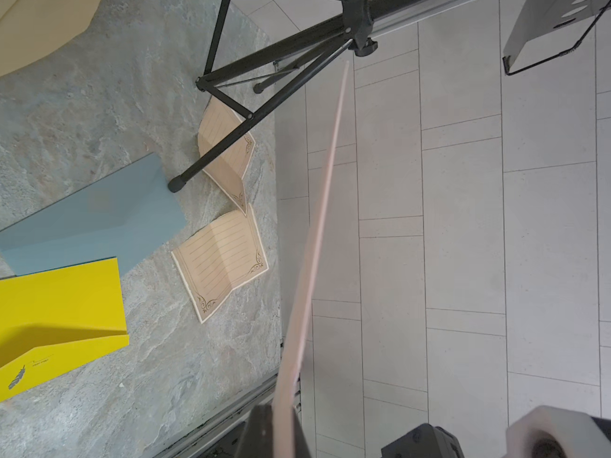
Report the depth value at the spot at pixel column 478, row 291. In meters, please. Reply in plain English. The z-distance from the camera to the spot at pixel column 478, row 291 is 0.608 meters.
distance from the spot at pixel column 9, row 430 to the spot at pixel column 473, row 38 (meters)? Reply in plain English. The spot at pixel column 473, row 38 lies at a distance from the spot at pixel column 9, row 430 of about 0.848 meters.
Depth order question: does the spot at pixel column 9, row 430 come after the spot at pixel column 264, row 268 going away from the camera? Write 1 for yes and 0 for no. 0
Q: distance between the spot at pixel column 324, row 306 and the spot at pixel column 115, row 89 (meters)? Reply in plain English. Straight-line distance, the spot at pixel column 324, row 306 to the spot at pixel column 115, row 89: 0.569 meters.
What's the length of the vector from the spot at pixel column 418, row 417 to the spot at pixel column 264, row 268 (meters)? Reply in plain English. A string stretched from the spot at pixel column 418, row 417 to the spot at pixel column 264, row 268 would measure 0.424 meters.
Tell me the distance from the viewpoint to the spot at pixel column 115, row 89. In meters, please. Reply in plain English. The camera sees the spot at pixel column 115, row 89 at a depth of 0.387 meters.
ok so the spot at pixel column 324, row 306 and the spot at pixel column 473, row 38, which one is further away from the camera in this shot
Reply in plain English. Of the two, the spot at pixel column 324, row 306 and the spot at pixel column 473, row 38, the farther is the spot at pixel column 324, row 306.
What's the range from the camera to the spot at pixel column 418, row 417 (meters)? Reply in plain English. Seen from the camera, the spot at pixel column 418, row 417 lies at a depth of 0.653 meters.
